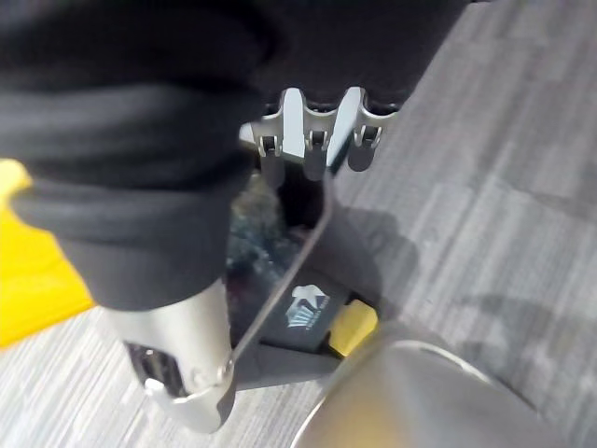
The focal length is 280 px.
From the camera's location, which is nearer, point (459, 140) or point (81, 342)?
point (459, 140)

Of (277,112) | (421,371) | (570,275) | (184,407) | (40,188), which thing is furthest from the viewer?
(570,275)

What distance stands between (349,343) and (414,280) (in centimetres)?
19.1

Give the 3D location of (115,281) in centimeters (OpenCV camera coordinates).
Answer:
(-4.4, 1.2, 7.0)

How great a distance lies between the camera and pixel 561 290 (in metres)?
0.471

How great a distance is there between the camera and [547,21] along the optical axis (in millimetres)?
648

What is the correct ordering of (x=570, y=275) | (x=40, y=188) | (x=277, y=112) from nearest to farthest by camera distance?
(x=40, y=188), (x=277, y=112), (x=570, y=275)

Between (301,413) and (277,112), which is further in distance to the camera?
(301,413)

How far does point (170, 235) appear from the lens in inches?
2.46

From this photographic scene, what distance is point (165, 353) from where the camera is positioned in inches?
5.11

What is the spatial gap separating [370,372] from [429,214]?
0.493m

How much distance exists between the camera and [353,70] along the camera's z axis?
63mm

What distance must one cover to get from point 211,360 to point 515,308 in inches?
22.20

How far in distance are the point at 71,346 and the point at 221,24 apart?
4.410 ft

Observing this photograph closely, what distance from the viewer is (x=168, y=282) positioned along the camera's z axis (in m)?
0.075

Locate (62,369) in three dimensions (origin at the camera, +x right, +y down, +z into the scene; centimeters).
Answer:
(-82.4, 48.9, 100.3)

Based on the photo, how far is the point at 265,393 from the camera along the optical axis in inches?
26.18

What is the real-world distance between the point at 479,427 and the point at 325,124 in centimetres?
21.6

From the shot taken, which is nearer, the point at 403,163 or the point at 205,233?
the point at 205,233

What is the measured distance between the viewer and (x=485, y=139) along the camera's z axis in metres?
0.628

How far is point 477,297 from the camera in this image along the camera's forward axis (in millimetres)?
530

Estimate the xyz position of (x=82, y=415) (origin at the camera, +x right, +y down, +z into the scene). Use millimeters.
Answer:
(-672, 587, 892)

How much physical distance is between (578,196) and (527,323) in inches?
9.93
